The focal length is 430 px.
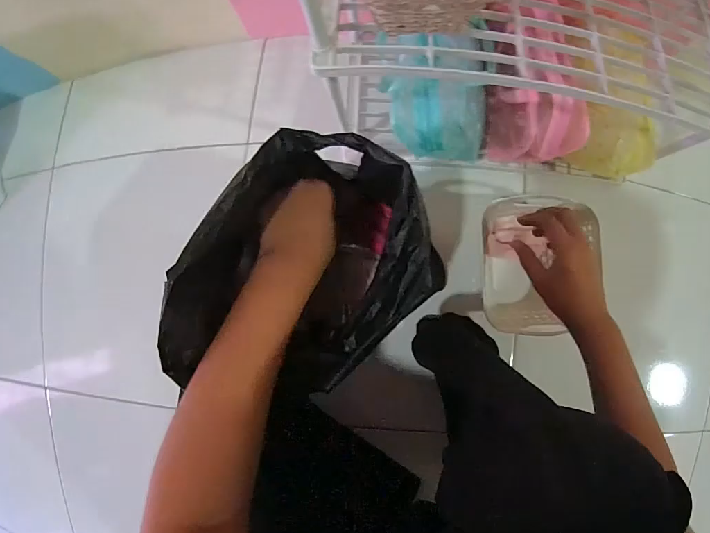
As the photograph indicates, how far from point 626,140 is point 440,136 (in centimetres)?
22.3

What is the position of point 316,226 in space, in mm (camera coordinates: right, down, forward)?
(-34, -36, 377)

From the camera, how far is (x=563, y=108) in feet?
1.327

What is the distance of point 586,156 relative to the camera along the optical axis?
19.60 inches

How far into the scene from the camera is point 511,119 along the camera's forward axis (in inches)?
18.91

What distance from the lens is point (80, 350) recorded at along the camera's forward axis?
63.1cm

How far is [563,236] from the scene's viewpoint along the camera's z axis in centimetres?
40.3

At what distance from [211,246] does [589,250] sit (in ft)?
1.176

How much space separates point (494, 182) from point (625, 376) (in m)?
0.327

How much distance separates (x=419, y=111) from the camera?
0.438 meters

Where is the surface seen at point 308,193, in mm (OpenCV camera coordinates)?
(-42, -66, 380)

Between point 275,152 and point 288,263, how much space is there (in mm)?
93

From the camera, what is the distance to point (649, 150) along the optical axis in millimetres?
418

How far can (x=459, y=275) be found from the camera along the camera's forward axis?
1.859 ft

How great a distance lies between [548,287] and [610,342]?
0.089m

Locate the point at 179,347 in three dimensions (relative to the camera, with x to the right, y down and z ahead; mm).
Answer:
(-136, 58, 307)

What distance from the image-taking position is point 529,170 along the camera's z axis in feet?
1.868

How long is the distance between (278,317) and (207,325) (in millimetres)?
58
